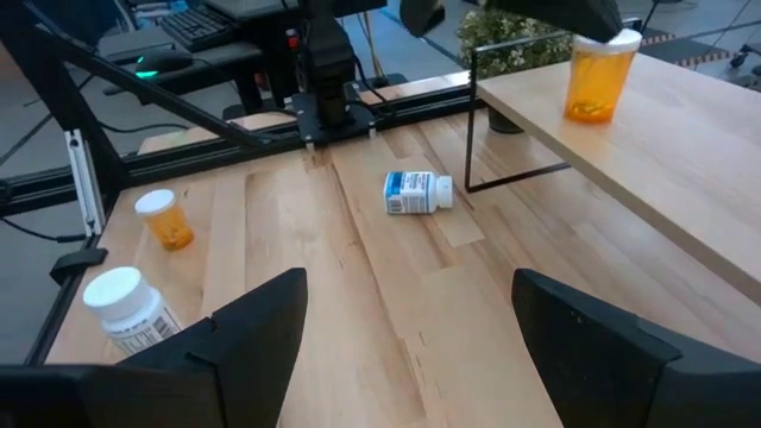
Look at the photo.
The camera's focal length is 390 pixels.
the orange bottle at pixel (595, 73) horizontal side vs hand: Right
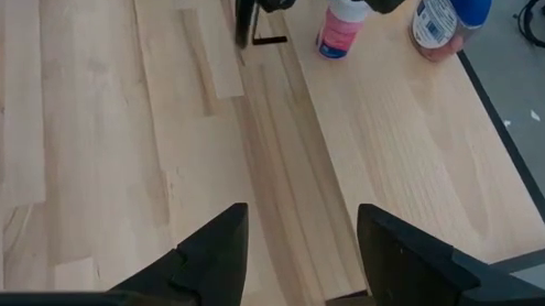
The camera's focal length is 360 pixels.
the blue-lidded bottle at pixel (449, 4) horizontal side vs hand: Right
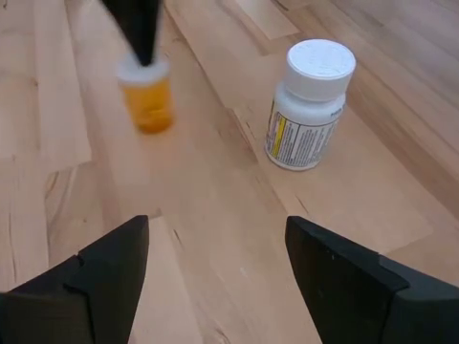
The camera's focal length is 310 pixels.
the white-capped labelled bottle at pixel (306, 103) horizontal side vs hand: Right
